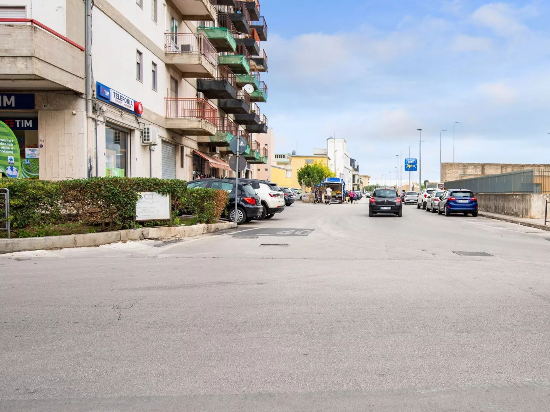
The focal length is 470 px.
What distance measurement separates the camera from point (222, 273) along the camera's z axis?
7.86m

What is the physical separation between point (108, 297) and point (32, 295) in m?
1.00

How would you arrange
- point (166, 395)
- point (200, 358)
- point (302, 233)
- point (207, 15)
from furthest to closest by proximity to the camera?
point (207, 15)
point (302, 233)
point (200, 358)
point (166, 395)

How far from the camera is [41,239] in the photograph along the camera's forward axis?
10282 millimetres

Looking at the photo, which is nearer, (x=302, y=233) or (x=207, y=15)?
(x=302, y=233)

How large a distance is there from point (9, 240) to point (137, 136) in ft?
38.5

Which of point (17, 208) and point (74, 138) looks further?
point (74, 138)

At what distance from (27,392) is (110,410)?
709 mm

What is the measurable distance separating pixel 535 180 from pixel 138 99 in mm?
19308

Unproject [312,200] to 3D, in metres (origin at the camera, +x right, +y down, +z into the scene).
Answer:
(4.49, -0.73, 57.64)

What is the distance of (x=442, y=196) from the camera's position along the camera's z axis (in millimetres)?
29789

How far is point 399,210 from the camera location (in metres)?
25.6

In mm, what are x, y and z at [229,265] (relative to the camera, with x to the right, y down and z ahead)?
(-834, 1098, 8645)

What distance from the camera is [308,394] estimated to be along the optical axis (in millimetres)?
3297

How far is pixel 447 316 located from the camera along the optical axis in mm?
5237

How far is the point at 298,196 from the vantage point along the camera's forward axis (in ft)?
205

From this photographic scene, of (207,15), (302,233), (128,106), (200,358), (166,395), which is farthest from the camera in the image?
(207,15)

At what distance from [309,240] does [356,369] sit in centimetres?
972

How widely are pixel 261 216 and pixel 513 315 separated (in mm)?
15470

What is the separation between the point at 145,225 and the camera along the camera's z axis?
42.2 feet

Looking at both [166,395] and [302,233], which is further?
[302,233]

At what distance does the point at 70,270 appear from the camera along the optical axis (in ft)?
26.2

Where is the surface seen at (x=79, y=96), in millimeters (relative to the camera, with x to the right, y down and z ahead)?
(-6649, -3724, 16010)
